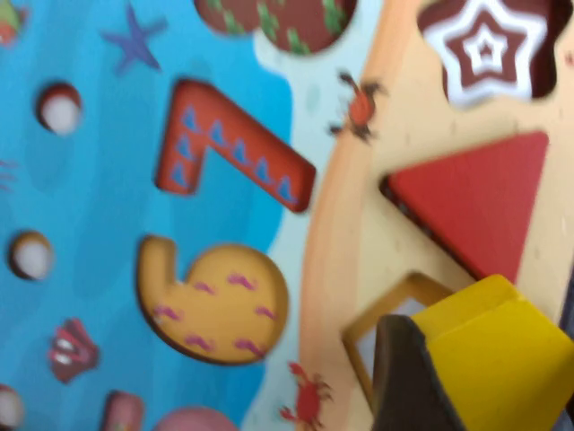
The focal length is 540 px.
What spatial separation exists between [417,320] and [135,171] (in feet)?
0.24

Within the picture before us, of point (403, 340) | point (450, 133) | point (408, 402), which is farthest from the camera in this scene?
point (450, 133)

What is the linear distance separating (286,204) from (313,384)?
43 mm

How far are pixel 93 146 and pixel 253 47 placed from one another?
45 mm

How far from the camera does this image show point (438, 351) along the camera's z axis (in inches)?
4.05

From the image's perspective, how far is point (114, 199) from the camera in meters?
0.13

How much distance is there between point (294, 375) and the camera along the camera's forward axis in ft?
0.42

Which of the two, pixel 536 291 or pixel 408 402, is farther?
pixel 536 291

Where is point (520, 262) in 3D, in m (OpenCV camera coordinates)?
(0.051, 0.009, 0.120)

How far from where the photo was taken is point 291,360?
0.13 m

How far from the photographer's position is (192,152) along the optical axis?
0.428ft

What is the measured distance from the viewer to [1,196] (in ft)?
0.44

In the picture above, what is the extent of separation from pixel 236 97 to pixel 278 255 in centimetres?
3.8

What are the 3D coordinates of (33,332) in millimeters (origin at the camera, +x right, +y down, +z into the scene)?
(-62, 27, 133)

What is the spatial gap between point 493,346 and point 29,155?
112 mm

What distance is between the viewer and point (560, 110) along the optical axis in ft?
0.41

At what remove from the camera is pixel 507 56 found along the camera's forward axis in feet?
0.41

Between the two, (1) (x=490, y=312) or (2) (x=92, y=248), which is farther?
(2) (x=92, y=248)

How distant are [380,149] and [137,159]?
5.7cm

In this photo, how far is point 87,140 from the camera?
13.1 centimetres

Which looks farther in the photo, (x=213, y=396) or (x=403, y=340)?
(x=213, y=396)

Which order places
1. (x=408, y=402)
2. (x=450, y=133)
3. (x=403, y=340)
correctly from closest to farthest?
1. (x=408, y=402)
2. (x=403, y=340)
3. (x=450, y=133)

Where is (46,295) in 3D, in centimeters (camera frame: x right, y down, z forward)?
(-5.9, 1.8, 13.3)
